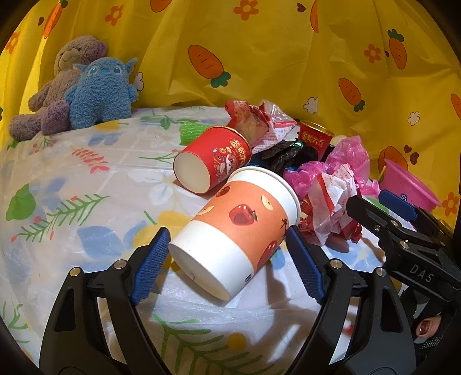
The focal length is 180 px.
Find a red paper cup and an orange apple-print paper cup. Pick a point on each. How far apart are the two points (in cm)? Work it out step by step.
Red paper cup: pixel (219, 151), depth ≈ 19.1 cm
Orange apple-print paper cup: pixel (237, 231), depth ≈ 9.6 cm
Difference in the image plane ≈ 6.4 cm
Depth difference = 19.1 − 9.6 = 9.5 cm
Distance = √(difference in the image plane² + depth difference²) = √(6.4² + 9.5²) = 11.5 cm
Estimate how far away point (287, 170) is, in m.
0.219
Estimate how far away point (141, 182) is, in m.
0.201
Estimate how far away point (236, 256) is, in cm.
9.0
